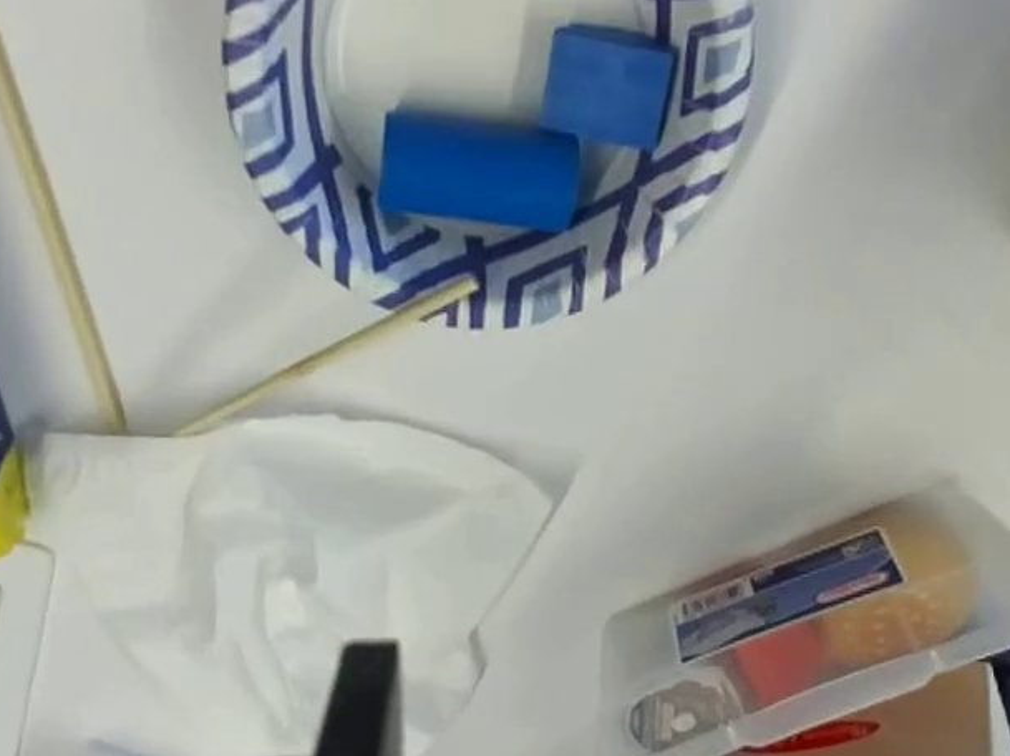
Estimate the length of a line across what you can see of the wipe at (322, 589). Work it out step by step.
Actual size ≈ 16.7 cm
Edges: (92, 605), (510, 577)
Apparent size = √((510 − 92)² + (605 − 577)²) = 419 px
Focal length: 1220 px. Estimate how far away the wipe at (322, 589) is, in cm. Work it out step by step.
Distance = focal length × actual size ÷ apparent size = 1220 × 16.7 ÷ 419 = 48.6 cm
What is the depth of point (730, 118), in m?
0.36
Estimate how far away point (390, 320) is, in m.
0.39
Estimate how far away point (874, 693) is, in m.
0.37
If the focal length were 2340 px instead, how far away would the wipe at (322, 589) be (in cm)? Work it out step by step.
Distance = focal length × actual size ÷ apparent size = 2340 × 16.7 ÷ 419 = 93.3 cm
